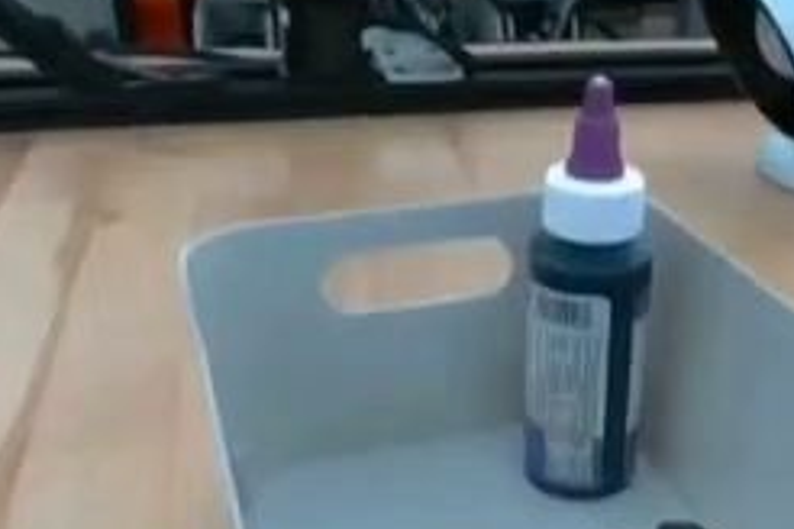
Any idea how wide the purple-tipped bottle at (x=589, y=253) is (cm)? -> Close to 3.0 cm.
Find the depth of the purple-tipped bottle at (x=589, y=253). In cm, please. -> 27.8 cm or so.
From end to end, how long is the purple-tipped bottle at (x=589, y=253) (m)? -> Approximately 0.120 m.
